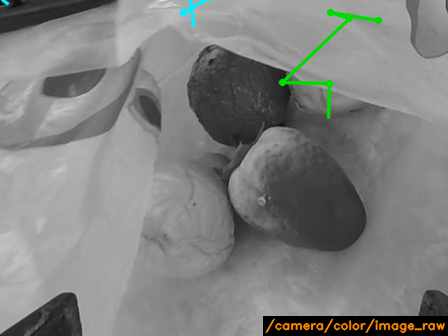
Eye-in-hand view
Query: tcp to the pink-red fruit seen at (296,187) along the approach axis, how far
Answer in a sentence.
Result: The approach depth from the fingertips to the pink-red fruit seen at (296,187) is about 13.0 centimetres.
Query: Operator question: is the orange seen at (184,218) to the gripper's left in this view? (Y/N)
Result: Y
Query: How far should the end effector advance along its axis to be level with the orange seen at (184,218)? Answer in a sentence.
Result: The gripper's remaining advance to be level with the orange seen at (184,218) is 12.5 centimetres.
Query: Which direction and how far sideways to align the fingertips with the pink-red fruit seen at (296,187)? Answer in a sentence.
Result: The arm's lateral step to align the jaws with the pink-red fruit seen at (296,187) is 2.5 centimetres right.
